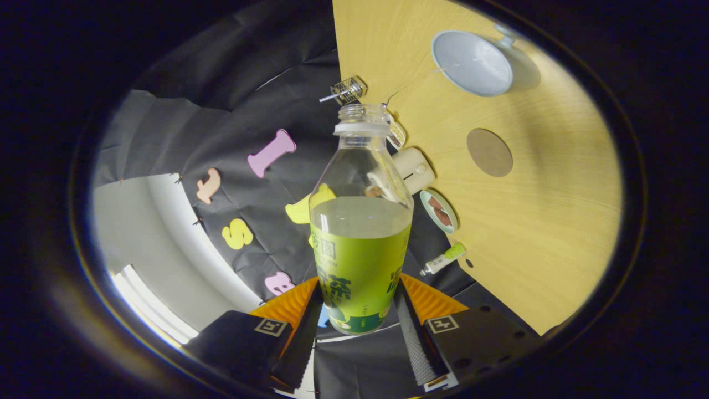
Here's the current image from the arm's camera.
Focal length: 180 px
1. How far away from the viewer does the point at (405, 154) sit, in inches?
Seen from the camera, the point at (405, 154) lies at a depth of 18.2 inches.
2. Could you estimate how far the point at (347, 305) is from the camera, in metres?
The point at (347, 305) is at a depth of 0.100 metres.
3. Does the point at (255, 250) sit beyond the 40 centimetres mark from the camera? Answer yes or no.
Yes.
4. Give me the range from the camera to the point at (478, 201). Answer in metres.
Seen from the camera, the point at (478, 201) lies at a depth of 0.418 metres.
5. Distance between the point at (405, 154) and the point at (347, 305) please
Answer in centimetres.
distance from the point at (405, 154) to the point at (347, 305) is roughly 44.9 centimetres
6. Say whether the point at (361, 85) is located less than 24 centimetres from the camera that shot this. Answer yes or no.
No.
